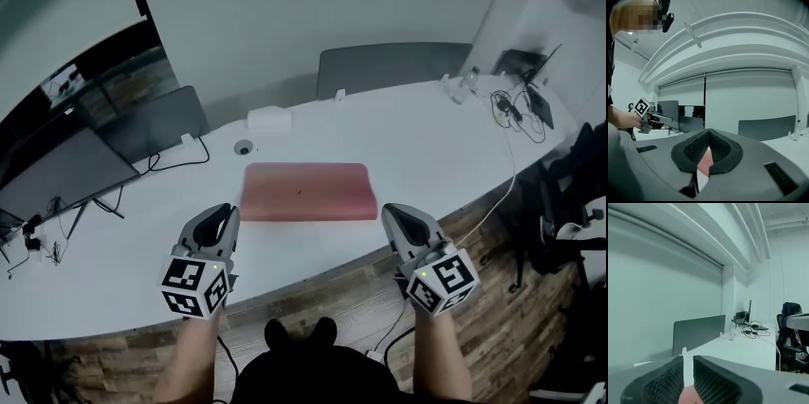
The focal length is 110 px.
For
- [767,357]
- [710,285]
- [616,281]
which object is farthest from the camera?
[710,285]

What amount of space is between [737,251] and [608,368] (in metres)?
2.16

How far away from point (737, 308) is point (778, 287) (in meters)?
1.21

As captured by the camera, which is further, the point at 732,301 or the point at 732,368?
the point at 732,301

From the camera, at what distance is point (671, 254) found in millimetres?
944

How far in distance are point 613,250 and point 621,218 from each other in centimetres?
27.2

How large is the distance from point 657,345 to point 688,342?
301 millimetres

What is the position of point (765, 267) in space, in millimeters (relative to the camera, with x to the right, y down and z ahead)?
(1350, -825, 2451)

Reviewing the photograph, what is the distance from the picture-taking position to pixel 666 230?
83.8 cm

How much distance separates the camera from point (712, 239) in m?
1.19

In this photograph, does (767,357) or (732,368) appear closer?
(732,368)

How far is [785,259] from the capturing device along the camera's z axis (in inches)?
86.63

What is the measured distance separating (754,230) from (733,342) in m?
2.61

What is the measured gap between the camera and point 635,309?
0.68 m

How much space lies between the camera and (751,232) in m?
2.36

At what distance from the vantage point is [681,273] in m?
1.07

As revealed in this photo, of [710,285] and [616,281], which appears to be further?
[710,285]

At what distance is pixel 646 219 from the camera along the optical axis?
25.70 inches

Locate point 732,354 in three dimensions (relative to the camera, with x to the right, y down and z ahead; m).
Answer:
(0.188, 0.386, 0.803)

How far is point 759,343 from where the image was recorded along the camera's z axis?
1.07 metres

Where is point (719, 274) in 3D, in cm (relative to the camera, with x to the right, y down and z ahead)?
(17.8, -46.7, 178.6)

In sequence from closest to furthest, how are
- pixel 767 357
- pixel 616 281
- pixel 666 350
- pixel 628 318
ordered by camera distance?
pixel 616 281 < pixel 628 318 < pixel 767 357 < pixel 666 350

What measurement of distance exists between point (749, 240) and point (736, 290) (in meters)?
0.81
